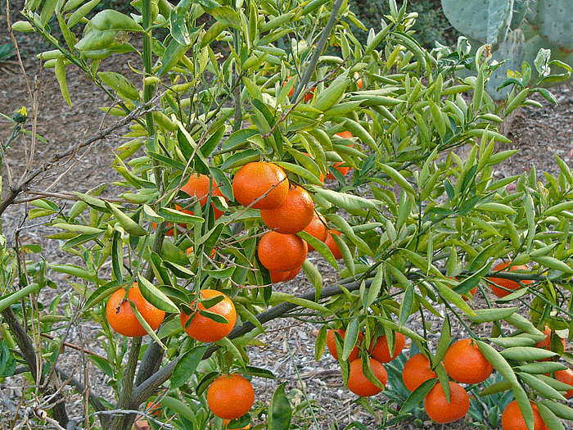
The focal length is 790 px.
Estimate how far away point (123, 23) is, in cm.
83.9
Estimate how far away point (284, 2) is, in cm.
119.1
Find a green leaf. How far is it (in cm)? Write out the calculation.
Location: (345, 199)
Opposite edges: (309, 187), (381, 205)
Size in pixels = √((381 - 309)² + (205 - 187)²) = 74 px
True size ≈ 8.2 cm
Distance from the camera = focal length × true size / size in pixels = 790 × 8.2 / 74 = 87.5 cm
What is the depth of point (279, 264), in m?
0.95
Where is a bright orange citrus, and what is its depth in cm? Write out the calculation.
Location: (127, 314)
Opposite edges: (107, 305), (161, 322)
Size in pixels = √((161 - 107)² + (322 - 305)²) = 57 px
True size ≈ 6.5 cm
Distance from the camera = focal length × true size / size in pixels = 790 × 6.5 / 57 = 90.1 cm
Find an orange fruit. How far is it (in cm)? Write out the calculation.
Location: (207, 323)
Opposite edges: (189, 335), (232, 301)
Size in pixels = √((232 - 189)² + (335 - 301)²) = 55 px
True size ≈ 6.4 cm
Distance from the camera = focal length × true size / size in pixels = 790 × 6.4 / 55 = 91.9 cm
